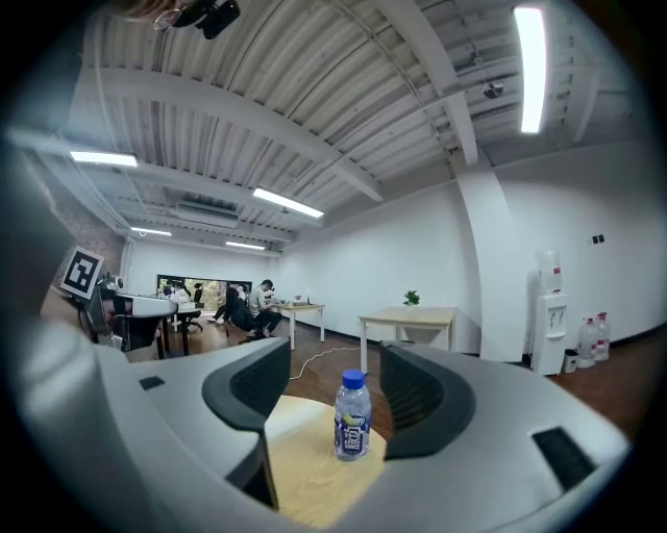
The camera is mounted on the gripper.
- As seen in the photo, which lies farther from the camera: point 250,187 or point 377,137?
a. point 377,137
b. point 250,187
- b. point 250,187
- From the viewpoint of this shot, is point 372,283 under 1 m away?
a. No
b. Yes
- a. No
- What's the camera's distance to point 244,217?
a. 2.14 m
b. 1.26 m
c. 3.65 m
- c. 3.65 m
- Please give distance of point 377,137 from point 244,217.
a. 3.53 m
b. 6.47 m
- a. 3.53 m
- Give the depth of point 395,295 relative to the camera.
a. 1.47 m
b. 4.03 m
c. 2.44 m
d. 6.67 m
- c. 2.44 m
